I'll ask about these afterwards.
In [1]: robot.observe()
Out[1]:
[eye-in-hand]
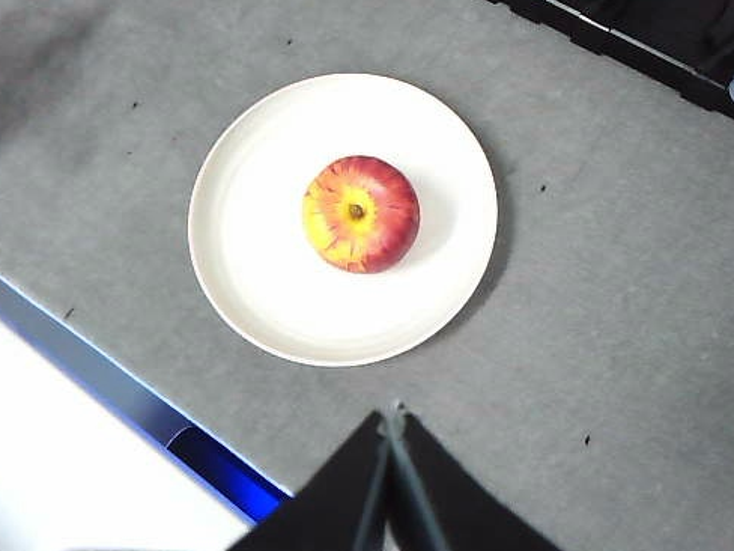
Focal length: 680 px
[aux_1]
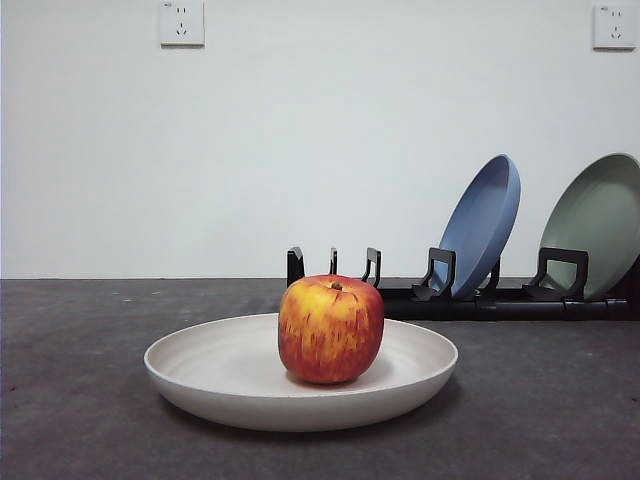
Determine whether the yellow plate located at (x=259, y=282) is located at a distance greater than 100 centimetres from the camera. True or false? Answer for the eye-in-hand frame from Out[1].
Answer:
False.
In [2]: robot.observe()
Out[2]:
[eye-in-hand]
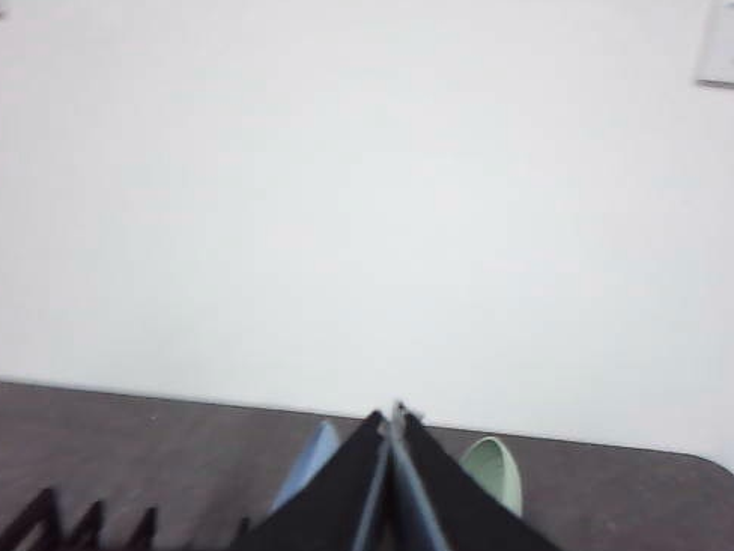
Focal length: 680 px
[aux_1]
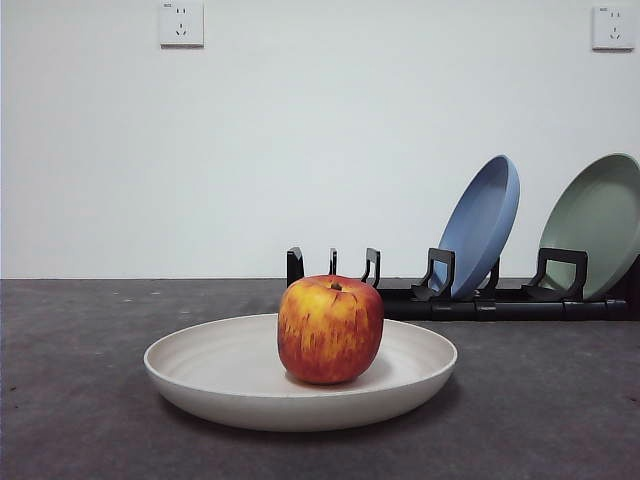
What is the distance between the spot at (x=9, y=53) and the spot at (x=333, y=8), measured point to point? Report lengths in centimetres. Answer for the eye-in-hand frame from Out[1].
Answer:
Roughly 25.0 centimetres.
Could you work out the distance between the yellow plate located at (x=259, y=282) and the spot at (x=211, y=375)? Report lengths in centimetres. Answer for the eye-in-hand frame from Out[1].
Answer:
Somewhere around 6.8 centimetres.
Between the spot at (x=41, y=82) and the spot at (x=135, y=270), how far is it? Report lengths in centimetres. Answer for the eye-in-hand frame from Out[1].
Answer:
I'd say 17.4 centimetres.
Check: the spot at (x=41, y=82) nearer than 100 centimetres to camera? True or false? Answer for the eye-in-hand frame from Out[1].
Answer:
True.
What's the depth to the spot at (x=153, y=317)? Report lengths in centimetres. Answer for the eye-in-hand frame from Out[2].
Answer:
Somewhere near 90.4 centimetres.
